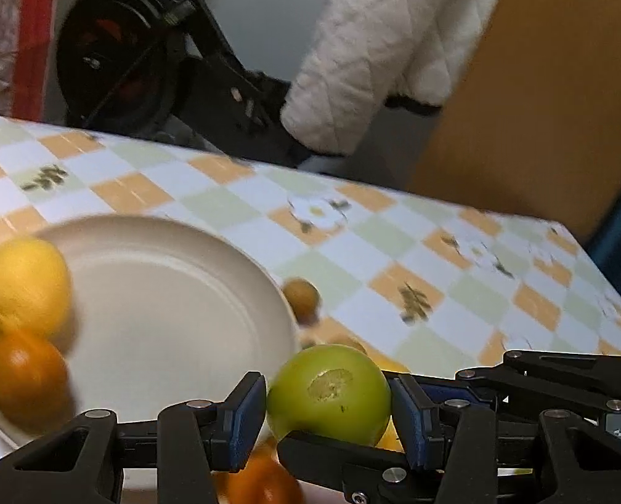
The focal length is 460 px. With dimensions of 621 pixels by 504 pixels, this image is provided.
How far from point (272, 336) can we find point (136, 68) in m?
1.07

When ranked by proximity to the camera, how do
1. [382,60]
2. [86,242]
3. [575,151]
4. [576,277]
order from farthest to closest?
[382,60], [575,151], [576,277], [86,242]

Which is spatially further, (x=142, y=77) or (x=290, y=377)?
(x=142, y=77)

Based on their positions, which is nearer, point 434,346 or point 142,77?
point 434,346

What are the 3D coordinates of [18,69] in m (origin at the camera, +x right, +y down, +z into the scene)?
(-0.642, -0.409, 0.809)

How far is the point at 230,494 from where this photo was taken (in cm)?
18.4

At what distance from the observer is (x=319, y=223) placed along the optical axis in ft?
1.39

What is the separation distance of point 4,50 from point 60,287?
2.803 feet

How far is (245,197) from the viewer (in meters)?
0.42

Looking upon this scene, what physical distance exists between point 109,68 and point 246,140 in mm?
445

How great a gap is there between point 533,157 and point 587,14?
0.796ft

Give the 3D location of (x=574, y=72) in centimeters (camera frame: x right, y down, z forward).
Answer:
(37.7, -26.6, 55.0)

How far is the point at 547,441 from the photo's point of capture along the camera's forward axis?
0.260ft

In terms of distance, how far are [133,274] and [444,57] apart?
701 mm

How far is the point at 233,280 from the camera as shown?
11.92 inches

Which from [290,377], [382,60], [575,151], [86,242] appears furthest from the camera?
[382,60]

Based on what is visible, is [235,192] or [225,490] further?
[235,192]

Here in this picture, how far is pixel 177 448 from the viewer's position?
8.2 cm

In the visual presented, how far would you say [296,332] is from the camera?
268 mm

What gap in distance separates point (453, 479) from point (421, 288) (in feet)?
1.09

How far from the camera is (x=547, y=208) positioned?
67.2 cm

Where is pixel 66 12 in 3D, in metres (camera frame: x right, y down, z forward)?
(-0.765, -0.757, 1.153)

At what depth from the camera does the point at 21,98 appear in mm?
863
